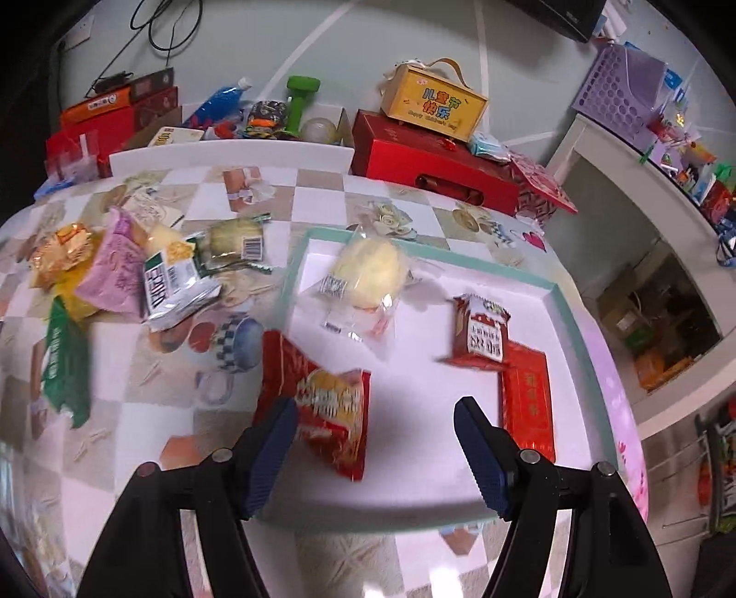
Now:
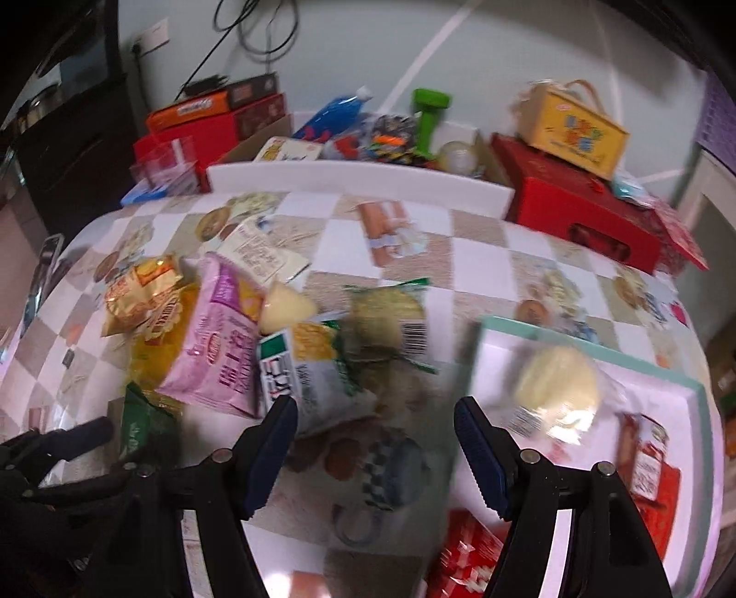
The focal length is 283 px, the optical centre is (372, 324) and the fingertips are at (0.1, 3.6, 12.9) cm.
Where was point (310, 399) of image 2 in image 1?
[175, 285]
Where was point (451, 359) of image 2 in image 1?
[286, 264]
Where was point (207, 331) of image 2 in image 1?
[109, 251]
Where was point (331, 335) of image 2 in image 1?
[192, 247]
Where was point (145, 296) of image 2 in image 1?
[62, 253]
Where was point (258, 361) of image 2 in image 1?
[143, 274]
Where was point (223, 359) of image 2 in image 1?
[119, 269]
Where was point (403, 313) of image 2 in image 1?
[246, 233]
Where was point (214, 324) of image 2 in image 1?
[114, 247]
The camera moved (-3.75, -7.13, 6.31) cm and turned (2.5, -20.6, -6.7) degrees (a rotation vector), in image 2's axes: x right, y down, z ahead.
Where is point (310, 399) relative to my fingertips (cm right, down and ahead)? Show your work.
In image 1: (175, 285)
Lens distortion: too large to triangulate
Estimated depth: about 14.2 cm
Right of the camera: about -3.3 cm
Down from the camera: about 3.9 cm
Offset = (right, down, depth) - fingertips = (-3.3, 3.9, 14.2) - (0.1, 3.6, 12.9) = (-3.4, 0.3, 1.3) cm
Would closing now pinch that exact spot? maybe
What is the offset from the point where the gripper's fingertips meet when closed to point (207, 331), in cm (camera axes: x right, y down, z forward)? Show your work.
In image 1: (109, 251)
Lens distortion: too large to triangulate
Estimated depth: about 13.4 cm
Right of the camera: about -8.9 cm
Down from the camera: about 0.4 cm
Offset = (right, down, depth) - fingertips = (-8.9, 0.4, 13.4) - (0.1, 3.6, 12.9) = (-9.0, -3.2, 0.5) cm
Would closing now pinch that exact spot? no
